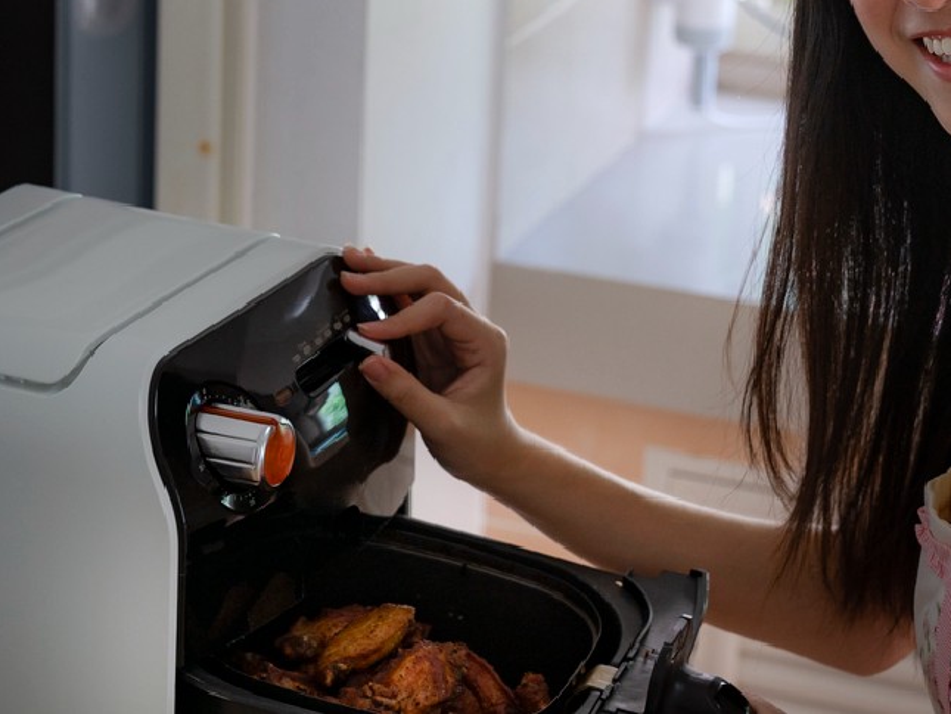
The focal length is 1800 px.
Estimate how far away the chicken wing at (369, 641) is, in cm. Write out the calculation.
Edges: (311, 675), (414, 609)
Physical size ≈ 6.0 cm
Size in pixels = √((414 - 311)² + (675 - 609)²) = 122 px
Depth = focal length × physical size / size in pixels = 1800 × 6.0 / 122 = 88.5 cm
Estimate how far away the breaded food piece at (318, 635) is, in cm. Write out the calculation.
Edges: (291, 661), (354, 604)
Physical size ≈ 4.2 cm
Size in pixels = √((354 - 291)² + (661 - 604)²) = 85 px
Depth = focal length × physical size / size in pixels = 1800 × 4.2 / 85 = 88.9 cm
